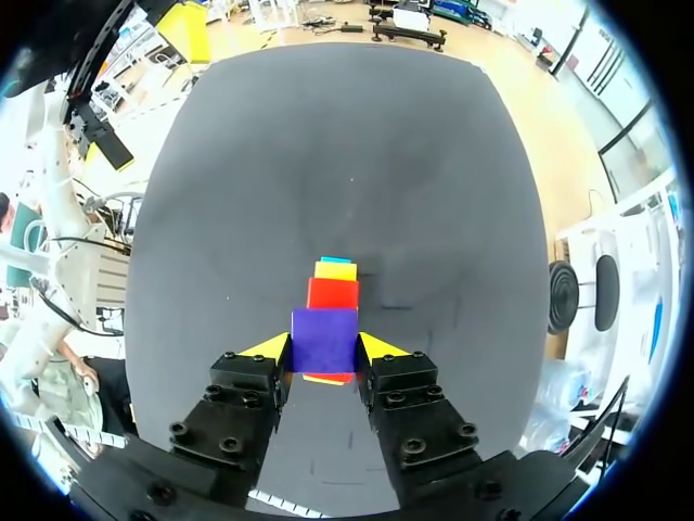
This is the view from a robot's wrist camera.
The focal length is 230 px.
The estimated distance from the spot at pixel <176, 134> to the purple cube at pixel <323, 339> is 46 cm.
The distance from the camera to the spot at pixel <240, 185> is 28 cm.
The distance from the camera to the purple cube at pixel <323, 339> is 10 cm.
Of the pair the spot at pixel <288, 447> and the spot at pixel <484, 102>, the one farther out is the spot at pixel <484, 102>.
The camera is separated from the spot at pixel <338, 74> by 32 cm.
